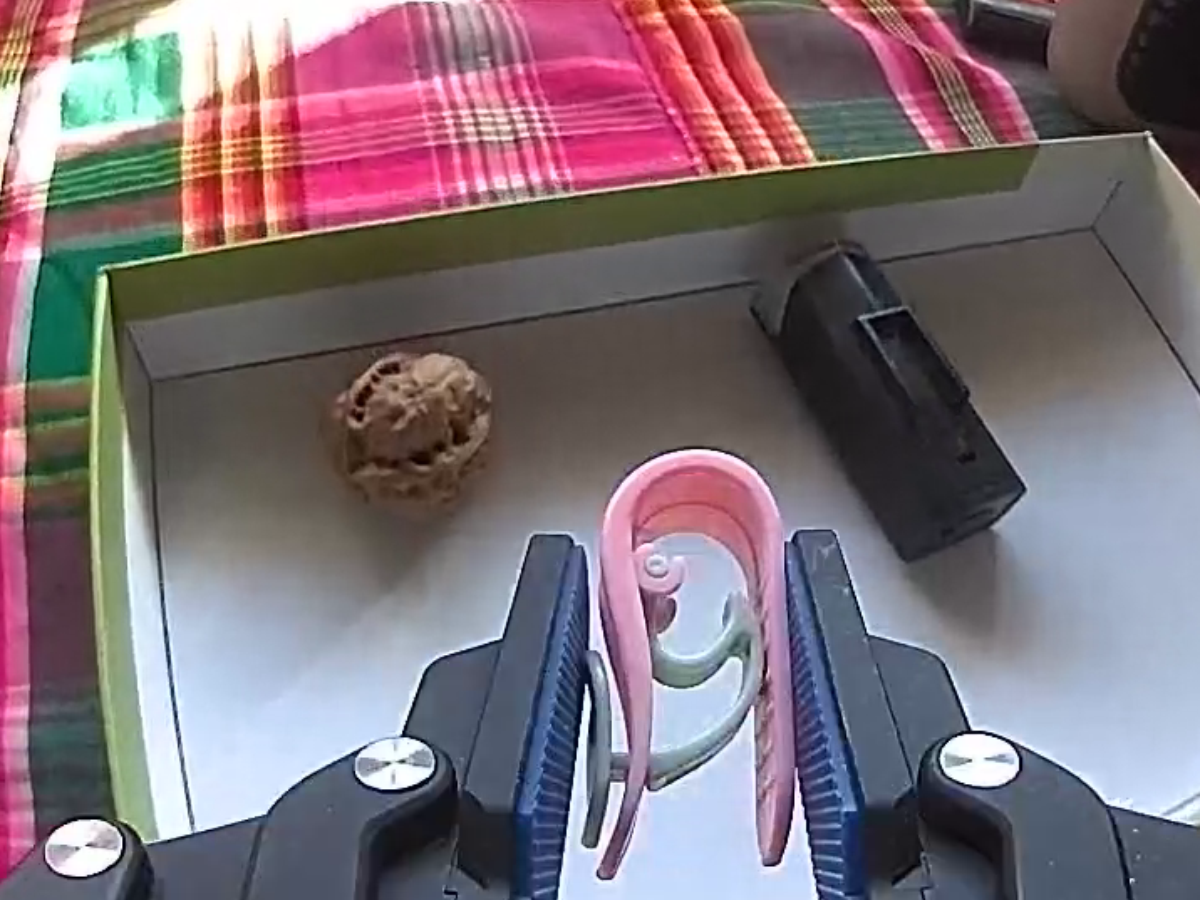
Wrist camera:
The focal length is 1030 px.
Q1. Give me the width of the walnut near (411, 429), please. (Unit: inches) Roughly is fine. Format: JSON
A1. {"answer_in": 1}

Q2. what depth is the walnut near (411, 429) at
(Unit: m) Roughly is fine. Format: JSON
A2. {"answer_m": 0.17}

